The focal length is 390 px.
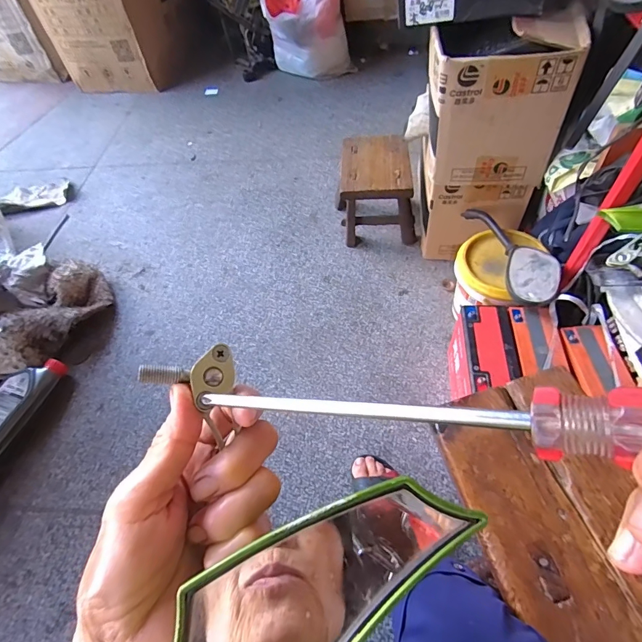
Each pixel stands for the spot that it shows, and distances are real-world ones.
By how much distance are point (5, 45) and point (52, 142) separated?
59.9cm

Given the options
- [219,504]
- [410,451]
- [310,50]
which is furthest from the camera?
[310,50]

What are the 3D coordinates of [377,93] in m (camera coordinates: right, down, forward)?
(0.212, -0.843, 1.466)

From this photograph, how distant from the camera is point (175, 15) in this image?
1.579 metres

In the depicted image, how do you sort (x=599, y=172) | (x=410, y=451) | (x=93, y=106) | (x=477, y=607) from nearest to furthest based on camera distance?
(x=477, y=607) → (x=599, y=172) → (x=410, y=451) → (x=93, y=106)

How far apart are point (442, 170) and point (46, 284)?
95.3 cm

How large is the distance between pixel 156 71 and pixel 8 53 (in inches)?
26.93

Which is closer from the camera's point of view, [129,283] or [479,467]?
[479,467]

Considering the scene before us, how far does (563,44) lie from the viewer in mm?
563

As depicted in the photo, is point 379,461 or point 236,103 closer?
point 379,461

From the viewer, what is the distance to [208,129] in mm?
1445

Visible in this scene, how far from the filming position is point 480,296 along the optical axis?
743mm

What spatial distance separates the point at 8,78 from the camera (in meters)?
1.772

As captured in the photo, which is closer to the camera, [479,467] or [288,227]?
[479,467]

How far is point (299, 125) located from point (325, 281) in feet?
2.403

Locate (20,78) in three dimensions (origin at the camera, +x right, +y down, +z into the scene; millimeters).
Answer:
(-1340, -1080, 1758)

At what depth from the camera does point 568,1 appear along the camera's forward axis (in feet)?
2.092

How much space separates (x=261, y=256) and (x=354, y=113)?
0.737 metres

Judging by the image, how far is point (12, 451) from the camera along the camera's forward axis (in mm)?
784

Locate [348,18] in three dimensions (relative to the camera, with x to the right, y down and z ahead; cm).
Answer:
(10.5, -115.8, 150.9)

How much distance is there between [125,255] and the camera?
1119mm

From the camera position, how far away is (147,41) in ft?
5.023

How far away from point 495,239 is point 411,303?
0.766 feet
